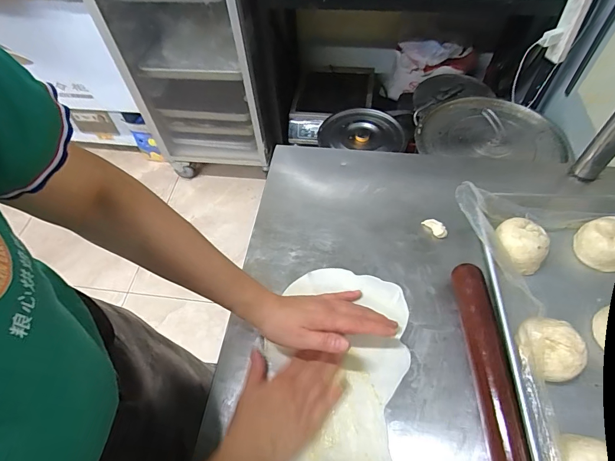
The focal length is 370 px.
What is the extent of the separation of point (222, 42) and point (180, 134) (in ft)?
1.45

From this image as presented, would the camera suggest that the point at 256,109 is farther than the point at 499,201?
Yes

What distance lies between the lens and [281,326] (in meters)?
0.40

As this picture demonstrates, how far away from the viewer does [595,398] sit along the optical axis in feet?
1.35

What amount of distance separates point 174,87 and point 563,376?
1479mm

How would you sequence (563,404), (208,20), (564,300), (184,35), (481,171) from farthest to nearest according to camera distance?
(184,35) > (208,20) > (481,171) > (564,300) > (563,404)

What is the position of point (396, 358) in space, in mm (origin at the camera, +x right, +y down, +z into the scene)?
(109, 156, 448)

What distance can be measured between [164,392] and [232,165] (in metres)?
1.34

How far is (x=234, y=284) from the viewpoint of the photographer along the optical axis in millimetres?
403

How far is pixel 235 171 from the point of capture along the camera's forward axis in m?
1.72

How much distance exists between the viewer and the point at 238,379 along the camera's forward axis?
448mm

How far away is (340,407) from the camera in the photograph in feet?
1.37

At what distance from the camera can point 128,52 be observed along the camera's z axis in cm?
129.9

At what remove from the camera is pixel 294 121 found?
163.3 cm

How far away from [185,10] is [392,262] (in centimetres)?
128.2

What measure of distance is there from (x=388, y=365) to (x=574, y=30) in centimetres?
112.0

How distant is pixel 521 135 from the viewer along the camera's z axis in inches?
48.21

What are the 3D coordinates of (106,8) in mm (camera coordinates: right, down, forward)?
(-642, -710, 1169)

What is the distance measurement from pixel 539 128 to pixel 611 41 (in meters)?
0.28

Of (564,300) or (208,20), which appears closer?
(564,300)

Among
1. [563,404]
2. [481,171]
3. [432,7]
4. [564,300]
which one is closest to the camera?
[563,404]

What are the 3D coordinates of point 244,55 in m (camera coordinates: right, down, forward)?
(-0.216, -0.596, 1.245)
